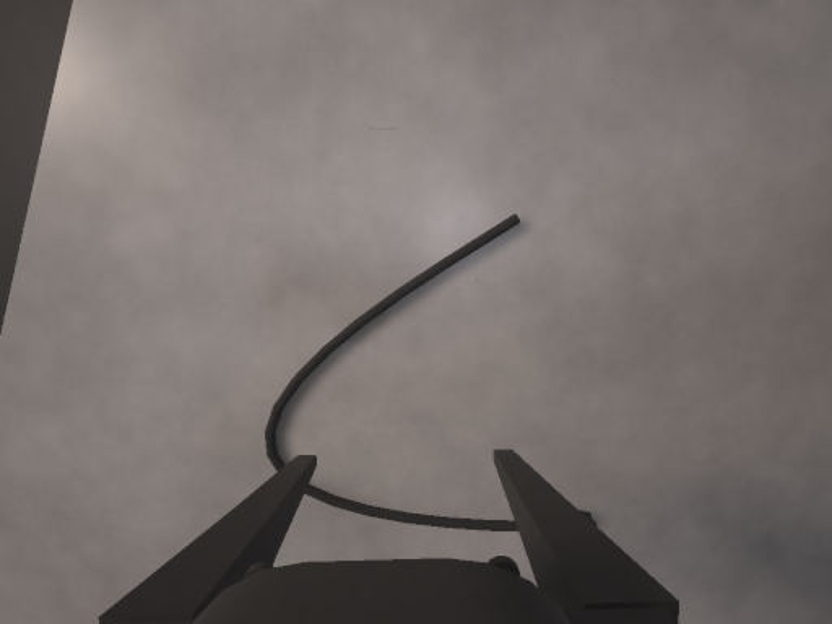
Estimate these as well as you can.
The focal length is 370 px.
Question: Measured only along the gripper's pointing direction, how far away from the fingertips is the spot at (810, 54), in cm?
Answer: Around 9.8 cm.

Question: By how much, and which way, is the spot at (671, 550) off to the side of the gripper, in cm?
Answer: Right: 18.1 cm.

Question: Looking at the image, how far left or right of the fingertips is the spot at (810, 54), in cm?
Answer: Right: 22.8 cm.

